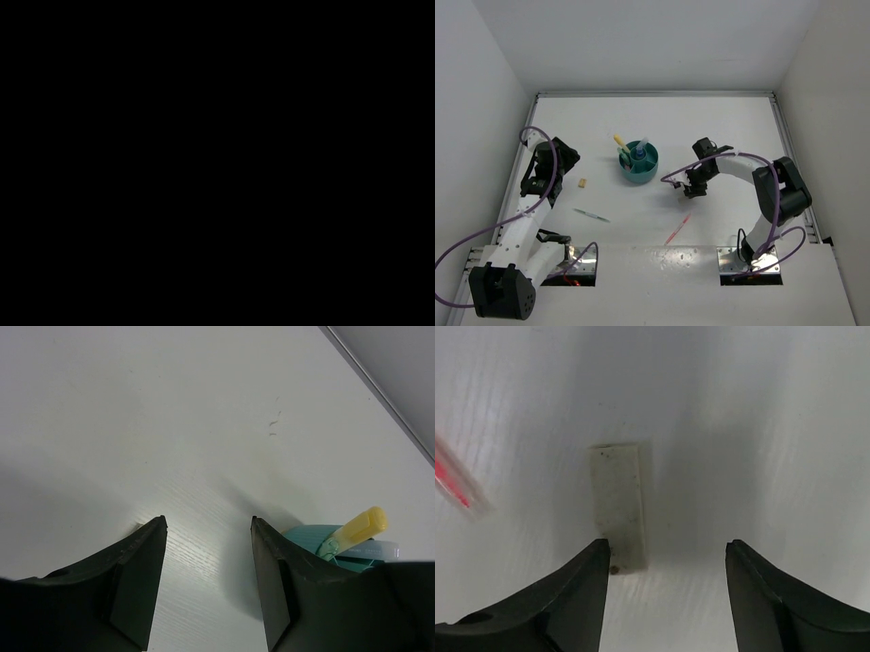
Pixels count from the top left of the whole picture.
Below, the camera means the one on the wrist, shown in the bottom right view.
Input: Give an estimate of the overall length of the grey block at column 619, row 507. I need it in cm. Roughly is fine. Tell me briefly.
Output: The actual length of the grey block at column 619, row 507 is close to 5cm.
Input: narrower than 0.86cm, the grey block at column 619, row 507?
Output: No.
